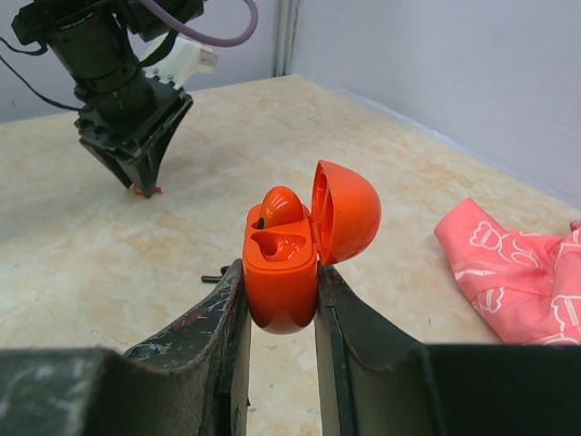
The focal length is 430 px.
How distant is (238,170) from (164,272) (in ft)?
0.657

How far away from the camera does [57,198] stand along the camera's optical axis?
1.527 feet

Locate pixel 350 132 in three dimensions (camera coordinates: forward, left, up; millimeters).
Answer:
(682, -96, 138)

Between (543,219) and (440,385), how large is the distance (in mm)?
582

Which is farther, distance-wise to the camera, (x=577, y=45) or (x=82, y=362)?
(x=577, y=45)

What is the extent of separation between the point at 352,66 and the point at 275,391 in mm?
665

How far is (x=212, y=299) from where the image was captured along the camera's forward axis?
0.107 metres

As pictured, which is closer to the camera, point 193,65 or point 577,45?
point 193,65

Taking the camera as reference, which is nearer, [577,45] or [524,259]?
[524,259]

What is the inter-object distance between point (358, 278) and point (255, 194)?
17.1cm

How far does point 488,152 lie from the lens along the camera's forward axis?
0.649 meters

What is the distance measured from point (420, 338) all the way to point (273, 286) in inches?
11.25

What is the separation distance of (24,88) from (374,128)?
0.554 metres

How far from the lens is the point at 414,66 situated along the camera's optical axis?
70.4 centimetres

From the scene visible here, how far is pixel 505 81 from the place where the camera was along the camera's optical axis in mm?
594

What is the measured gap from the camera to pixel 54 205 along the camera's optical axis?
454 millimetres

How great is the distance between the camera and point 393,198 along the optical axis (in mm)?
533

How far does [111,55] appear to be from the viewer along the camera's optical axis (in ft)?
1.138

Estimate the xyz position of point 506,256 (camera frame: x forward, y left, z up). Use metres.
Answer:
(0.400, -0.207, -0.037)

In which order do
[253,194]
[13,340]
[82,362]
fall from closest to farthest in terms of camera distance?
[82,362], [13,340], [253,194]

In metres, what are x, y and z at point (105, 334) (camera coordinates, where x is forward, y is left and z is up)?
(0.330, 0.143, -0.090)

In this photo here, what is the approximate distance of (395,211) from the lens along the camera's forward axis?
0.509 m

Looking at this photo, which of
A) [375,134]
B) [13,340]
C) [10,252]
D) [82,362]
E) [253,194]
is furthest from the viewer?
[375,134]
